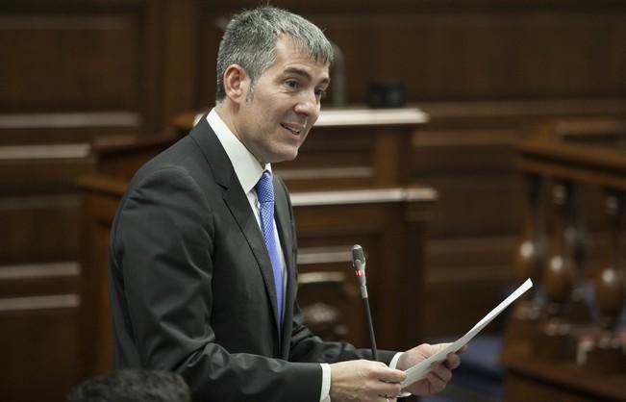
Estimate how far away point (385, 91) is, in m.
10.180
